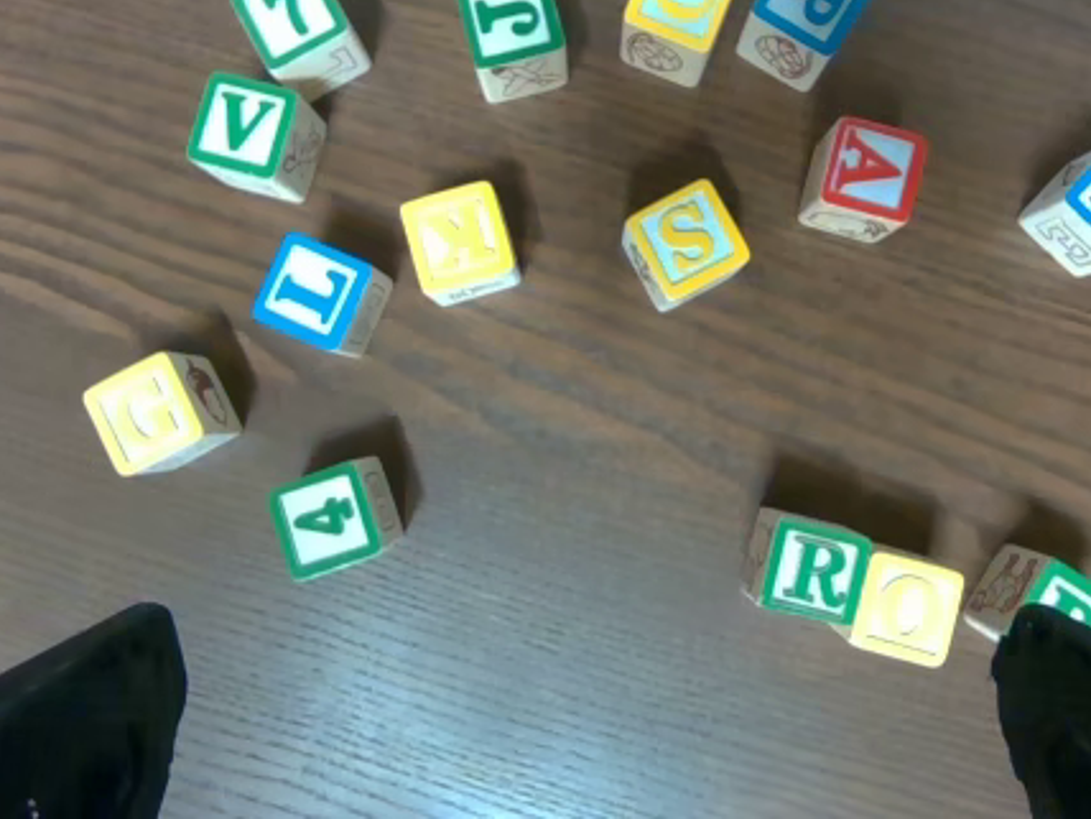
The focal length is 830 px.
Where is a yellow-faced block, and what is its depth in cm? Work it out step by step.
Location: (913, 588)
Edges: (893, 658), (921, 559)
Span in the image = √((921 − 893)² + (658 − 559)²) = 103 px
True span ≈ 3.1 cm
Distance = focal length × true span / span in the image = 830 × 3.1 / 103 = 25.0 cm
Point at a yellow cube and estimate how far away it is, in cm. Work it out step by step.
Location: (159, 409)
Edges: (136, 363), (187, 463)
Span in the image = √((187 − 136)² + (463 − 363)²) = 112 px
True span ≈ 3.5 cm
Distance = focal length × true span / span in the image = 830 × 3.5 / 112 = 25.9 cm
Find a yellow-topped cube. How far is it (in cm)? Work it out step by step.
Location: (686, 248)
Edges: (661, 200), (706, 289)
Span in the image = √((706 − 661)² + (289 − 200)²) = 100 px
True span ≈ 3.1 cm
Distance = focal length × true span / span in the image = 830 × 3.1 / 100 = 25.7 cm
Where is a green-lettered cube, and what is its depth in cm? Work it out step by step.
Location: (335, 511)
Edges: (321, 473), (351, 565)
Span in the image = √((351 − 321)² + (565 − 473)²) = 97 px
True span ≈ 3.0 cm
Distance = focal length × true span / span in the image = 830 × 3.0 / 97 = 25.7 cm
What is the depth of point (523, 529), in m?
0.283
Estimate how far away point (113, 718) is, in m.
0.082
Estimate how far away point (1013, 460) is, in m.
0.282
